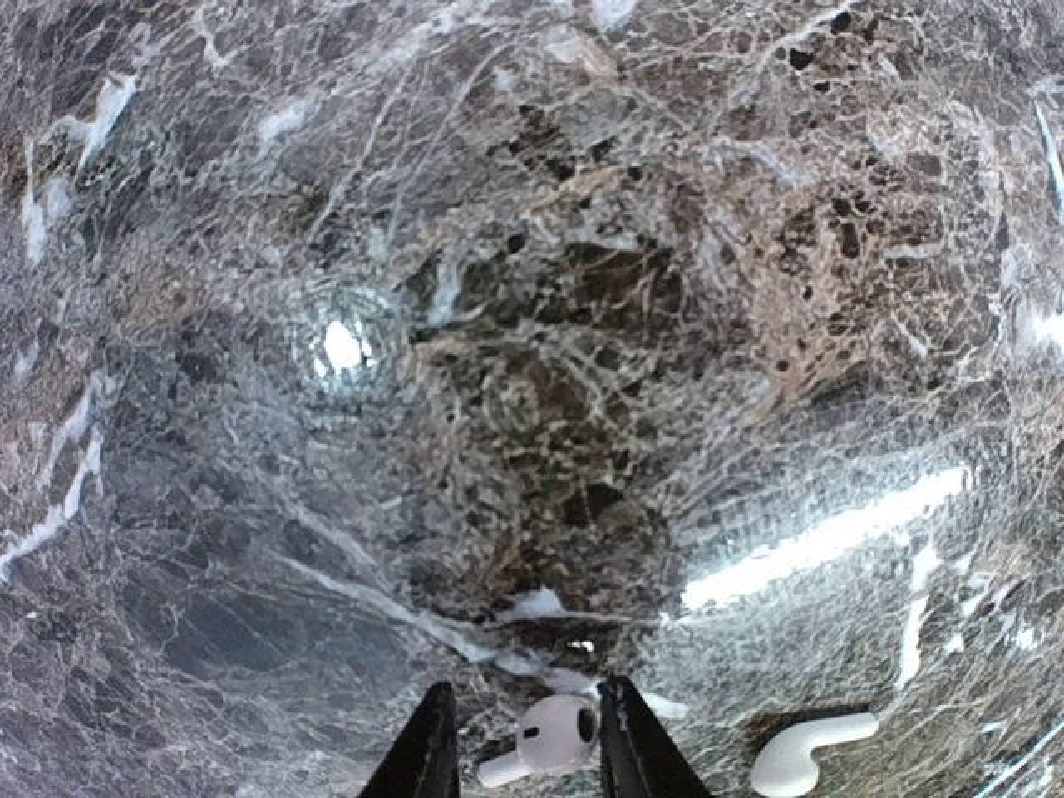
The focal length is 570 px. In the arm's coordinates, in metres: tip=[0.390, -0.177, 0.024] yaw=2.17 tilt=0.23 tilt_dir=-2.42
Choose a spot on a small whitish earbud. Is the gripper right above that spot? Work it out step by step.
Small whitish earbud: at (559, 724)
Where the gripper would land: (532, 676)
Error right in the picture: about 0.005 m
Error up in the picture: about -0.005 m
Picture right, in the arm's axes = (cos(yaw), sin(yaw)) = (cos(2.17), sin(2.17)) = (-0.564, 0.826)
Picture up, in the arm's axes = (-sin(yaw), cos(yaw)) = (-0.826, -0.564)
Move = error right * picture right + error up * picture up = 0.005 * (-0.564, 0.826) + (-0.005) * (-0.826, -0.564) = (0.001, 0.007) m
Target = tip + move = (0.390, -0.177) + (0.001, 0.007) = (0.391, -0.170) m
Distance to move = sqrt(0.001^2 + 0.007^2) = 0.007 m
Lined up (within 0.02 m)? 0.007 < 0.02, so yes
